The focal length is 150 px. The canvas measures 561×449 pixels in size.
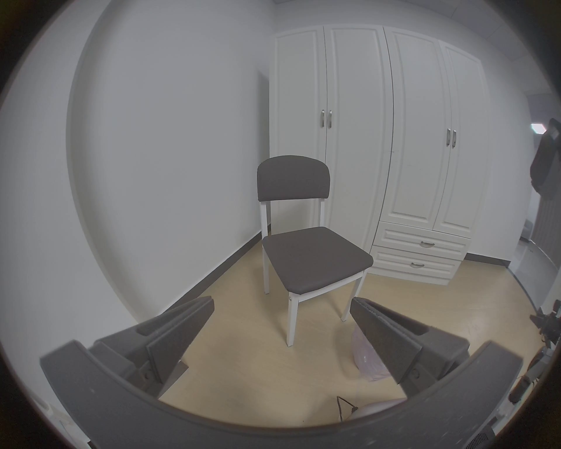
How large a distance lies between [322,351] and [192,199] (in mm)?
1022

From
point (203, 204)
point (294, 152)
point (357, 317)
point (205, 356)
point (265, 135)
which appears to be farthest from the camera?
point (265, 135)

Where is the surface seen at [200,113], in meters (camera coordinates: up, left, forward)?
(0.607, 0.430, 0.648)

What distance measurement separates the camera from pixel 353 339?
0.50 metres

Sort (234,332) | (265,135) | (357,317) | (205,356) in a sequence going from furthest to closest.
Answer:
(265,135) → (234,332) → (205,356) → (357,317)

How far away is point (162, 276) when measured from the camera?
63.2 centimetres

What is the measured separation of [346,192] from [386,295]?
75.7 centimetres

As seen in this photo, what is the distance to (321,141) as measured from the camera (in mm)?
855

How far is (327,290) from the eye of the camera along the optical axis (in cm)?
51.1

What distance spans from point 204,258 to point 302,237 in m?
0.64

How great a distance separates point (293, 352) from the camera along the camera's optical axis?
1.899ft

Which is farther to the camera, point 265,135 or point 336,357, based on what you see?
point 265,135

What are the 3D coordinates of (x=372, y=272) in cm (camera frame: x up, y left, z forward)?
(-37.1, -72.8, 105.3)

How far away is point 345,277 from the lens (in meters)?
0.48

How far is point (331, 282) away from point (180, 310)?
47.6cm

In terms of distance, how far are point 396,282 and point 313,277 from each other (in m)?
0.96

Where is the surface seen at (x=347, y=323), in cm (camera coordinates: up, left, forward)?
(-54.2, -37.4, 70.6)

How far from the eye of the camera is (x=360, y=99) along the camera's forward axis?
657mm

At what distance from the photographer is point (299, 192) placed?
71.4 centimetres

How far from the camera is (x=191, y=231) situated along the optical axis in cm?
78.3

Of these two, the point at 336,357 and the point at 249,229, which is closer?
the point at 336,357

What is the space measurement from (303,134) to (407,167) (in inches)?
26.65

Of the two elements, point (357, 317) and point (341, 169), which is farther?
point (341, 169)
